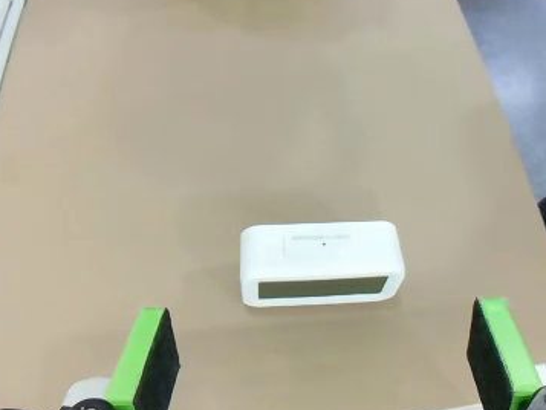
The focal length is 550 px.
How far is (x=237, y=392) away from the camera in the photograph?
1.511ft

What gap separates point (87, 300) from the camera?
496 mm

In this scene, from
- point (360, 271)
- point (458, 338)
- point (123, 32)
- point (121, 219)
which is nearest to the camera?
point (360, 271)

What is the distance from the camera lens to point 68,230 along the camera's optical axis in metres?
0.530

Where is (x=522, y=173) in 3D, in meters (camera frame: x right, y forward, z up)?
(0.276, 0.576, 0.032)

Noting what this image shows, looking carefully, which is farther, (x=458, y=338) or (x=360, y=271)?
(x=458, y=338)

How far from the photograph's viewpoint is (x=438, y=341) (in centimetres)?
48.5

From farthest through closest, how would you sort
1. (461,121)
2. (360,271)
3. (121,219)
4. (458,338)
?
(461,121) > (121,219) > (458,338) > (360,271)

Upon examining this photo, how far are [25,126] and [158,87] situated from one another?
0.160 meters

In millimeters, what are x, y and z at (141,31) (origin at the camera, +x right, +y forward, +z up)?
(-167, 662, 214)

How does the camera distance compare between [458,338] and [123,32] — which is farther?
[123,32]

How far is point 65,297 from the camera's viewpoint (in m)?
0.496

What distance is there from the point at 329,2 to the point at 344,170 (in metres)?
0.262

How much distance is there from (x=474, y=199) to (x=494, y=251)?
0.061m

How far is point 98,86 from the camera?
0.616 m

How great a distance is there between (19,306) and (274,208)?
0.267 m

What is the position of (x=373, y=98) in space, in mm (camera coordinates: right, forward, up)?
(114, 619, 120)

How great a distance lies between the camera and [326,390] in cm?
46.3

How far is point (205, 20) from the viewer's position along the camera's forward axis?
0.671m

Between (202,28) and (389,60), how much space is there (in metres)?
0.234

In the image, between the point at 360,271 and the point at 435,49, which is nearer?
the point at 360,271

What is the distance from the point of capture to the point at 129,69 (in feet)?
2.064

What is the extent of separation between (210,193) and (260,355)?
0.556ft
